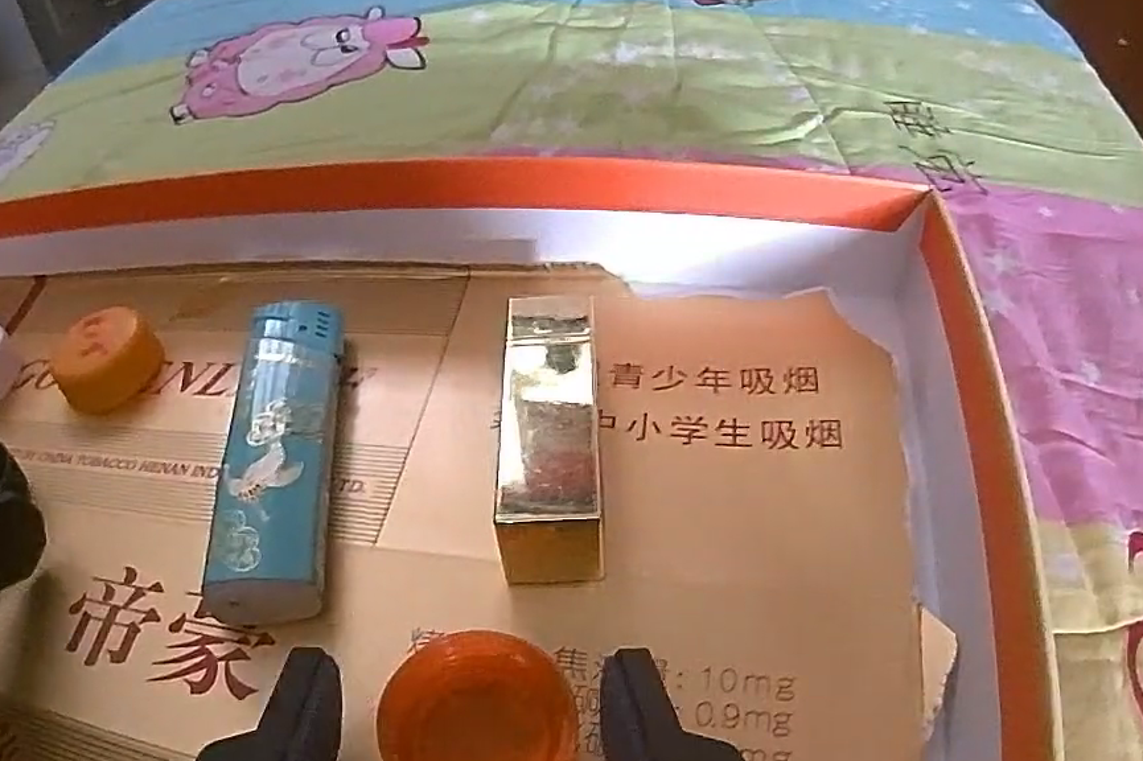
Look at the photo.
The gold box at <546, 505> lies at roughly thirteen centimetres from the camera.
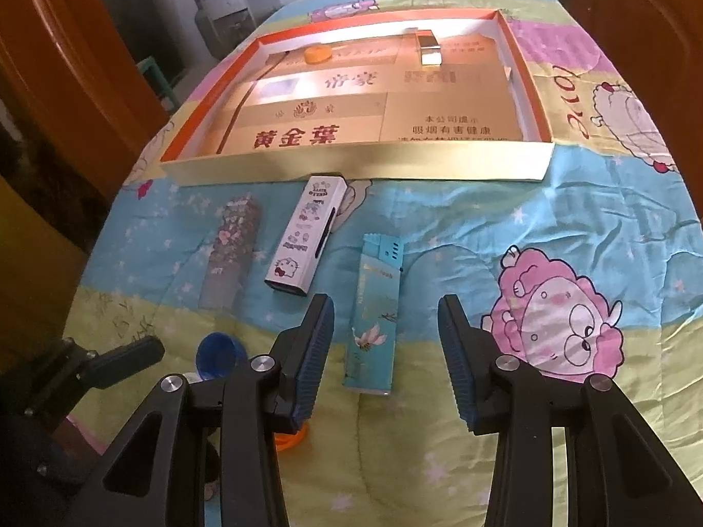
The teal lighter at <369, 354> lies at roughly thirteen centimetres from the camera.
